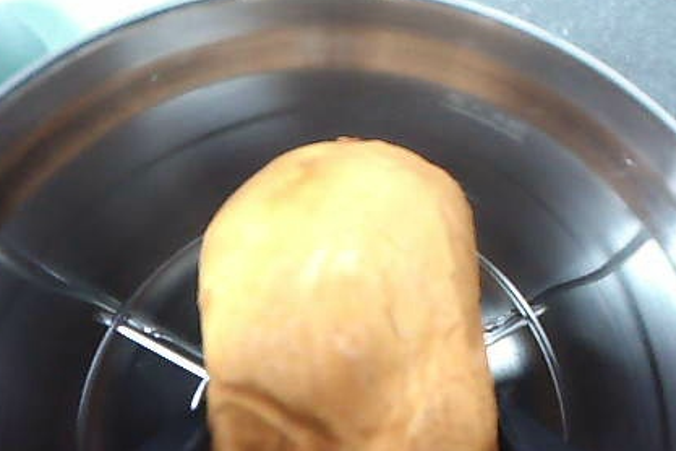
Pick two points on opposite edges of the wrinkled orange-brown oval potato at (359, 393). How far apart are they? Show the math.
True size ≈ 4.1 cm
Opposite edges: (205, 407), (493, 382)
Apparent size = sqrt((493 - 205)^2 + (407 - 382)^2) = 289 px
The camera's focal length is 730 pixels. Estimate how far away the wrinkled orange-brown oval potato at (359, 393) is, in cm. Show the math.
Distance = focal length * true size / apparent size = 730 * 4.1 / 289 = 10.4 cm
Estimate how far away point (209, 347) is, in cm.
10.3
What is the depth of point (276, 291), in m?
0.099
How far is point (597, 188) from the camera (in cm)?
12.8
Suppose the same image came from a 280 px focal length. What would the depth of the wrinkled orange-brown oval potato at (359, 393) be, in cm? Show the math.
Distance = focal length * true size / apparent size = 280 * 4.1 / 289 = 4.0 cm
